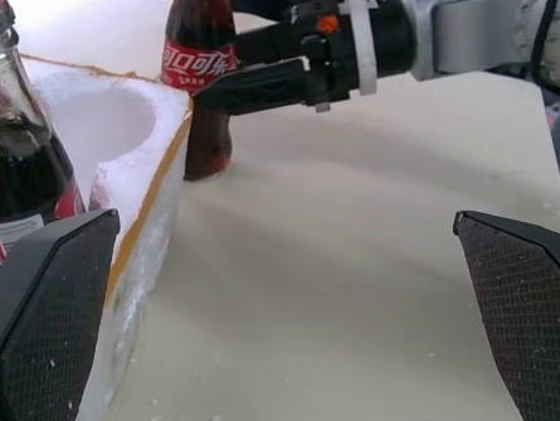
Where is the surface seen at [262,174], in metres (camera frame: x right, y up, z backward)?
(-0.014, 0.028, -0.391)

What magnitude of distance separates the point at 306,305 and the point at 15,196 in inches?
7.14

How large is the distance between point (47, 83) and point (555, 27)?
0.943 feet

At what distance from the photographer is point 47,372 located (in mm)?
67

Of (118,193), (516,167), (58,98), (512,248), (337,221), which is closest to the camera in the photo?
(512,248)

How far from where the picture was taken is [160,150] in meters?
0.23

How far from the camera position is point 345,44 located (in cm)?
30.0

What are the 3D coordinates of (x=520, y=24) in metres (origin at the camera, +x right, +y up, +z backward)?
(0.139, 0.108, -0.294)

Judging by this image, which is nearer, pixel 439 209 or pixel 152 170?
pixel 152 170

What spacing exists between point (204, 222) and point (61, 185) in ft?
0.53

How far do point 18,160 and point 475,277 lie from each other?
0.15 metres

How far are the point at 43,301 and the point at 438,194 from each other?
1.242ft

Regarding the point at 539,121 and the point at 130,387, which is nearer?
the point at 130,387

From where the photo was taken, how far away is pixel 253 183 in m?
0.38

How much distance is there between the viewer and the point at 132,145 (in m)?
0.26

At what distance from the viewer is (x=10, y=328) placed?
0.06 m

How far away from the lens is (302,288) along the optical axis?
0.31 m

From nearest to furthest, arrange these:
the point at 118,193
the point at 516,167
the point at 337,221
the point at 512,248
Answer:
the point at 512,248 < the point at 118,193 < the point at 337,221 < the point at 516,167

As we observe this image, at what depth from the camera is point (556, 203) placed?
42.9 cm

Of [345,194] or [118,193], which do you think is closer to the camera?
[118,193]

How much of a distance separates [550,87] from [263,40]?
0.621 feet

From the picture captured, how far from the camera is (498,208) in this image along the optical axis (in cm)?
40.8

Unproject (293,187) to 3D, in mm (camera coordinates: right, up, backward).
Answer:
(10, 18, -385)
